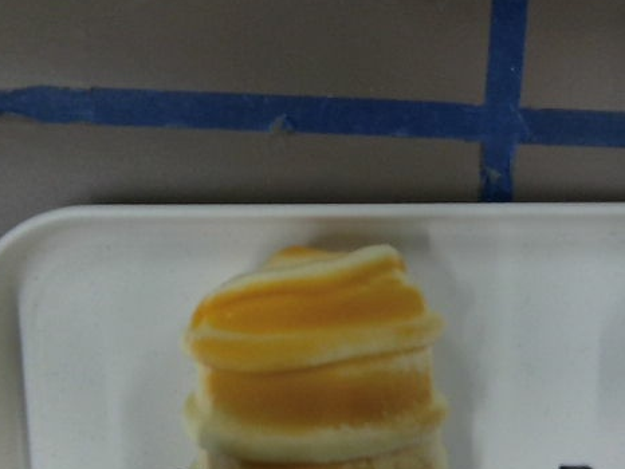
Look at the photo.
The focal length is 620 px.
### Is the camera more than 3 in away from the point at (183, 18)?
yes

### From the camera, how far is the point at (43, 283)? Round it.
approx. 18 cm

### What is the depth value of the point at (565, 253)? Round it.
approx. 17 cm

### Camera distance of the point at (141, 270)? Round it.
approx. 17 cm

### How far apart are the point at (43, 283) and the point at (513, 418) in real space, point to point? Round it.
approx. 14 cm

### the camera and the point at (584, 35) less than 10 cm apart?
no

